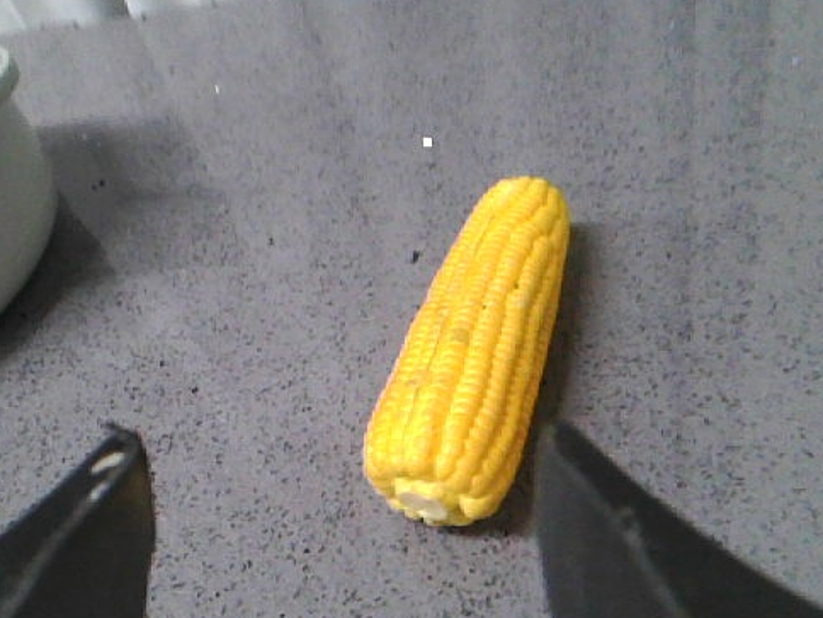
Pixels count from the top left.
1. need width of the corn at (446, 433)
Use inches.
About 1.9 in across.
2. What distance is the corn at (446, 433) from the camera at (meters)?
It's 0.263 m away.
